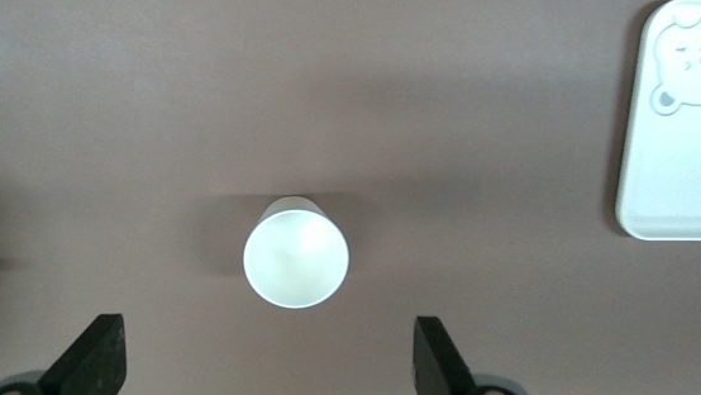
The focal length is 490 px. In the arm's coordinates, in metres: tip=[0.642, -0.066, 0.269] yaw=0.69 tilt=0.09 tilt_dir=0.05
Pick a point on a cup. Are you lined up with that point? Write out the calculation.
Cup: pixel (297, 253)
Going straight down, the gripper lands at: (267, 184)
Gap right in the image ≈ 0.023 m
Gap up in the image ≈ -0.043 m
Image right, in the arm's axes = (cos(yaw), sin(yaw)) = (cos(0.69), sin(0.69)) = (0.771, 0.637)
Image up, in the arm's axes = (-sin(yaw), cos(yaw)) = (-0.637, 0.771)
Move = gap right × image right + gap up × image up = 0.023 × (0.771, 0.637) + (-0.043) × (-0.637, 0.771) = (0.045, -0.019) m
New position = tip + move = (0.642, -0.066) + (0.045, -0.019) = (0.687, -0.085) m
Length of the move = √(0.045² + (-0.019)²) = 0.049 m
Lined up (within 0.02 m)? 0.049 ≥ 0.02, so no
